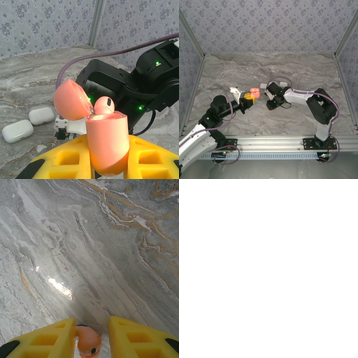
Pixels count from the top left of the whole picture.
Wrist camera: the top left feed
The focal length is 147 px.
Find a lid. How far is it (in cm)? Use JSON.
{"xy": [70, 100], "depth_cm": 6.7}
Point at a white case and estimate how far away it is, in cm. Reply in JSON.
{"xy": [18, 130], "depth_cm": 32.4}
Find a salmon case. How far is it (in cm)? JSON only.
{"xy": [106, 144], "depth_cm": 6.4}
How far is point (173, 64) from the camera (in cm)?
18.8
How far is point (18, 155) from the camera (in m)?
0.303
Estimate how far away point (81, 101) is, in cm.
6.7
